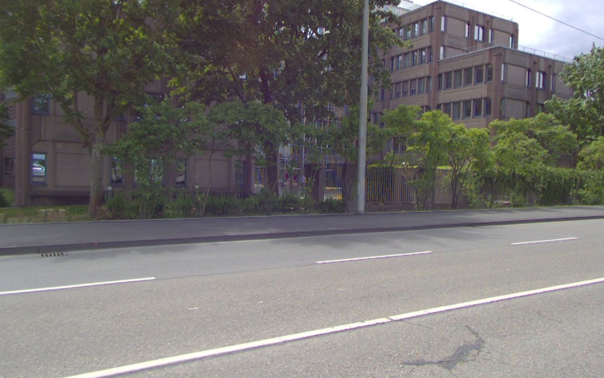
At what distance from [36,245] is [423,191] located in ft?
53.1

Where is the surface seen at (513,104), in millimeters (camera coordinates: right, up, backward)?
(19793, 7605, -44030)

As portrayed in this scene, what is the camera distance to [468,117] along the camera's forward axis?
44567mm

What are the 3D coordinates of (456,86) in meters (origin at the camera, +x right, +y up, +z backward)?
(15.03, 9.68, -45.67)

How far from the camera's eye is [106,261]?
778cm

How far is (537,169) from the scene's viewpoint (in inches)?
1038

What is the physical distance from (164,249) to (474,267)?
19.0 ft

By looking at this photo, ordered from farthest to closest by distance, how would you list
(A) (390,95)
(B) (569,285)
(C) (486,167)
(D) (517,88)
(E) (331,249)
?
(A) (390,95) > (D) (517,88) > (C) (486,167) > (E) (331,249) > (B) (569,285)

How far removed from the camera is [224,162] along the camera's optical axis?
29.0 m

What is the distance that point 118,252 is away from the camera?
28.8 ft

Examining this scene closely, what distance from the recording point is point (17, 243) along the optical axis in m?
8.78

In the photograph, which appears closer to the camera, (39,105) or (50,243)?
(50,243)

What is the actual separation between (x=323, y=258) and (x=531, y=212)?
1340cm

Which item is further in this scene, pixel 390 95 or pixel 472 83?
pixel 390 95

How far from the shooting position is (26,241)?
8.88m

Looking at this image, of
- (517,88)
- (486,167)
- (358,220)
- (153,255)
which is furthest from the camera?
(517,88)

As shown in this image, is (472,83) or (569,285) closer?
(569,285)

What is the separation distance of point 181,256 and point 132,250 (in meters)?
1.36

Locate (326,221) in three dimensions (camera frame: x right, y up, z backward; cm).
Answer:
(70, -92, -1362)

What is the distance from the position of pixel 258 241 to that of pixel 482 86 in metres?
38.5

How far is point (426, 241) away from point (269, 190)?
7.14 meters

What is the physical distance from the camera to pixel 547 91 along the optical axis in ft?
152

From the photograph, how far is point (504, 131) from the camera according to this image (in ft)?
79.0
